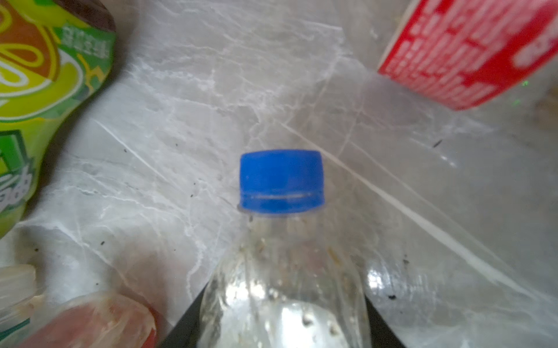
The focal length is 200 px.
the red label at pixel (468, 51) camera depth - 0.049 metres
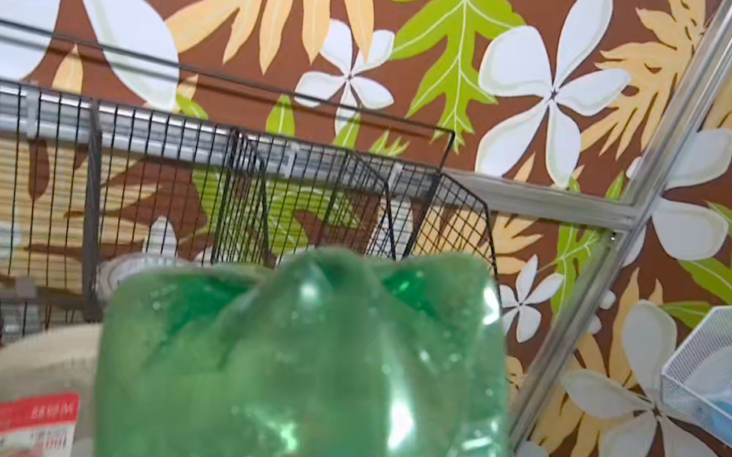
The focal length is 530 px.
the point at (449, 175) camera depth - 0.546 metres
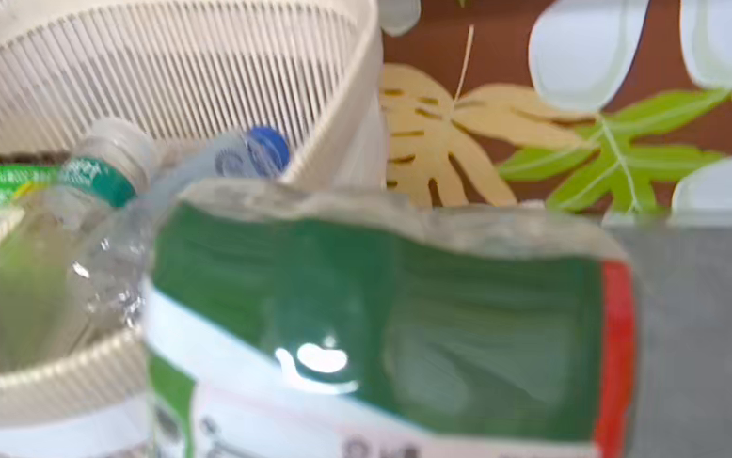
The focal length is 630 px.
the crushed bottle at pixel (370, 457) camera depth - 0.052 metres
